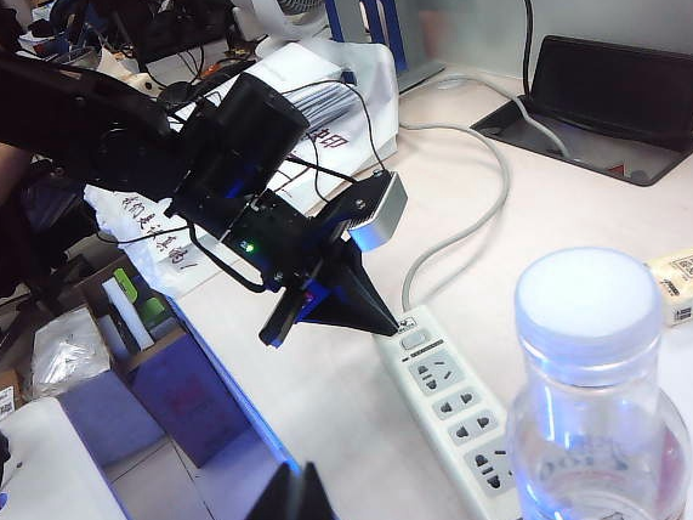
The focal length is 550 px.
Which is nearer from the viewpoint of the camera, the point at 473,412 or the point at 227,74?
the point at 473,412

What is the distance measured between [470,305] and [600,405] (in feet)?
1.132

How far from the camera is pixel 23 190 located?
156.6cm

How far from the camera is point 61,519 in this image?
0.474m

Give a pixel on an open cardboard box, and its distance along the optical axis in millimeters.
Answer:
(121, 318), 1352 millimeters

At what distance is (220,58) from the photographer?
1247 mm

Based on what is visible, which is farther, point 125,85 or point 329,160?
point 329,160

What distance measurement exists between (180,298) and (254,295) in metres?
0.101

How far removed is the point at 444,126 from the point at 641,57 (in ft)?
0.838

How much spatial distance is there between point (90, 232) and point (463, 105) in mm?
1386

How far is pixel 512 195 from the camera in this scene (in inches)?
25.00

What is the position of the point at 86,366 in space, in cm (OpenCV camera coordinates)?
(-63.1, 25.8, 135.2)

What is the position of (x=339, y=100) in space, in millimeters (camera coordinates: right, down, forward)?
(-11, -236, 813)

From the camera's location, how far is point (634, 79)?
2.151 feet

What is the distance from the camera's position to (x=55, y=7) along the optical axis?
1678 mm

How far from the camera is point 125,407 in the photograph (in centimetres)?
141.3

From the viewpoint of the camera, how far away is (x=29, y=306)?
1878 millimetres

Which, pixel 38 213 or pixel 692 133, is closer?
pixel 692 133
